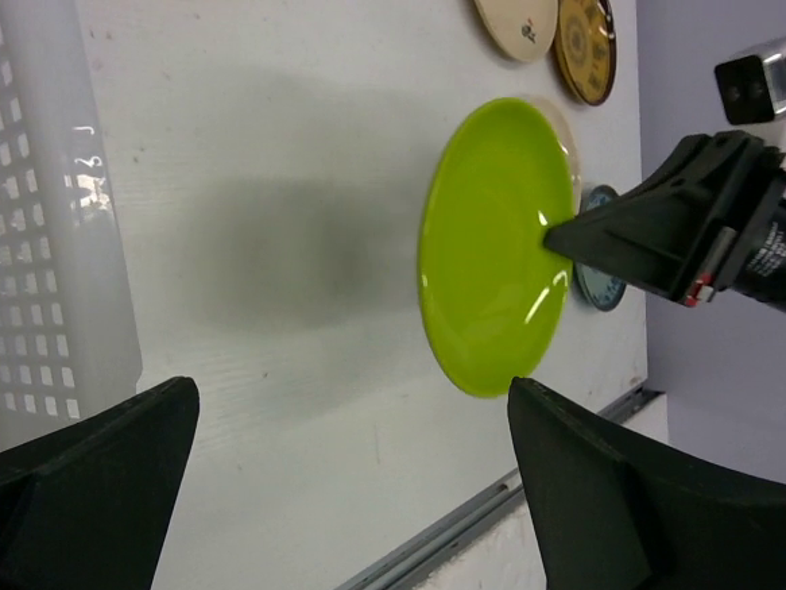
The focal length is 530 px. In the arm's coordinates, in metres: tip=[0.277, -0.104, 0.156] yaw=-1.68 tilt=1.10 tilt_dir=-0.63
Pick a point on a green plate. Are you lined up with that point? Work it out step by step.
Green plate: at (491, 246)
Where the gripper would land if lowered straight down: (138, 365)
Gap right in the image: about 0.152 m
Gap up in the image: about 0.064 m
Image right, in the arm's axes = (cos(yaw), sin(yaw)) = (cos(-1.68), sin(-1.68)) = (-0.109, -0.994)
Image up, in the arm's axes = (-sin(yaw), cos(yaw)) = (0.994, -0.109)
Move = gap right * image right + gap up * image up = 0.152 * (-0.109, -0.994) + 0.064 * (0.994, -0.109) = (0.047, -0.158) m
Goal = tip + move = (0.277, -0.104) + (0.047, -0.158) = (0.324, -0.262) m
Distance to move = sqrt(0.047^2 + (-0.158)^2) = 0.165 m
Lined up (within 0.02 m)? 0.165 >= 0.02, so no
